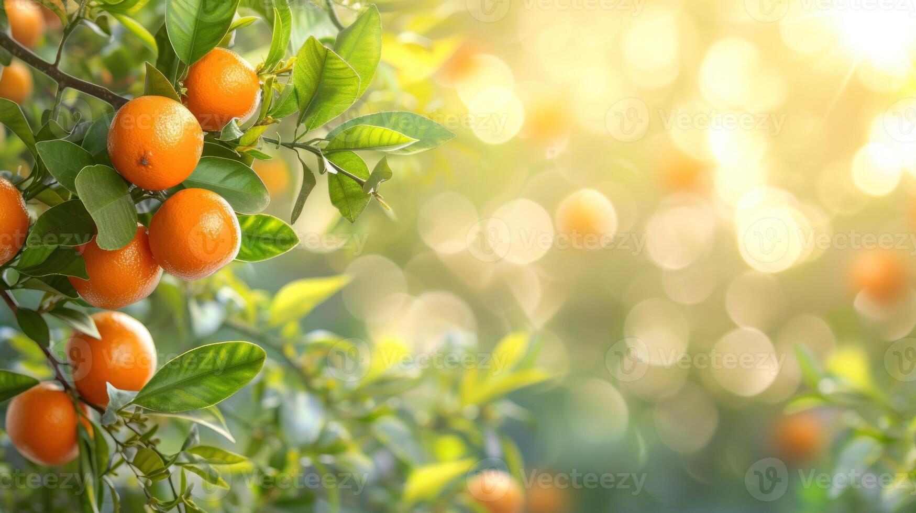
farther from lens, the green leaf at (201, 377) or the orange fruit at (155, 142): green leaf
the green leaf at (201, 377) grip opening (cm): 3.9
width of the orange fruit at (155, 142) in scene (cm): 5.5
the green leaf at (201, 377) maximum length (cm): 9.2
